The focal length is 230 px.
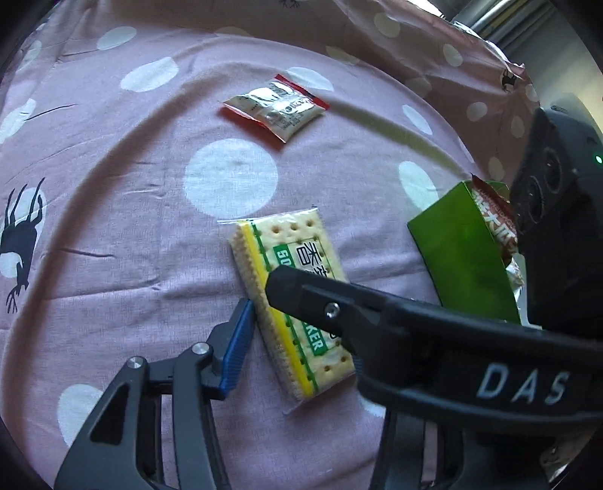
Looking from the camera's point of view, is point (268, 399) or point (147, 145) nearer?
point (268, 399)

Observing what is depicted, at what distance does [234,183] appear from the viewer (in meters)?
0.147

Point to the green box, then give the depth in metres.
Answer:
[464,264], 0.154 metres

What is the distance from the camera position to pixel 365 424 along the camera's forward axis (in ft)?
0.364

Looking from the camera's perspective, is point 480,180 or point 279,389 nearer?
point 279,389

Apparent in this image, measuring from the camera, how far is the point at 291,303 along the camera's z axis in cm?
8.5

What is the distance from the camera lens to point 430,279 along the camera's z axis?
0.184m

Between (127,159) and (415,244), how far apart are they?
24.4 cm

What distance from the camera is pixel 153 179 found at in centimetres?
12.5

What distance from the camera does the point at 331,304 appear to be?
0.234 feet

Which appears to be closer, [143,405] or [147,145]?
[143,405]

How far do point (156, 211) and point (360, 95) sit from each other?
0.293m

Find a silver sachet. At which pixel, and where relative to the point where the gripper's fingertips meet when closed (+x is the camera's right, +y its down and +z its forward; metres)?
(275, 107), offset (-0.022, -0.155, 0.043)

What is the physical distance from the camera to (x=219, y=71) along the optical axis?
0.173 metres

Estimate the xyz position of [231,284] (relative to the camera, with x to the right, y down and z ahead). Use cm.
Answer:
(-3.9, 2.1, 12.3)

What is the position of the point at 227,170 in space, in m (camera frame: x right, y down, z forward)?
(-0.052, -0.053, 0.148)

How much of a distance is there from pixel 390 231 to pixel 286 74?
0.210 m

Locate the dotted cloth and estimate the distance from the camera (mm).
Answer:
(151, 211), 119 mm

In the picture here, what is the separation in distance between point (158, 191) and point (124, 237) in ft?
0.121

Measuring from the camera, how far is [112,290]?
0.094 meters
